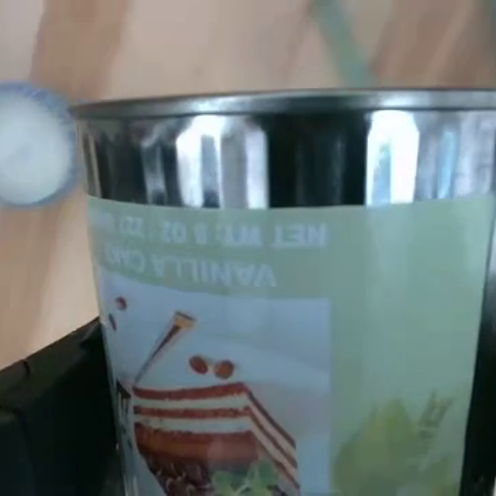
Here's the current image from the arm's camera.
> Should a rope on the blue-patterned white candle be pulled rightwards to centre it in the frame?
Yes.
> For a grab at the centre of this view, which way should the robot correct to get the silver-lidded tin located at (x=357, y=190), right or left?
Right.
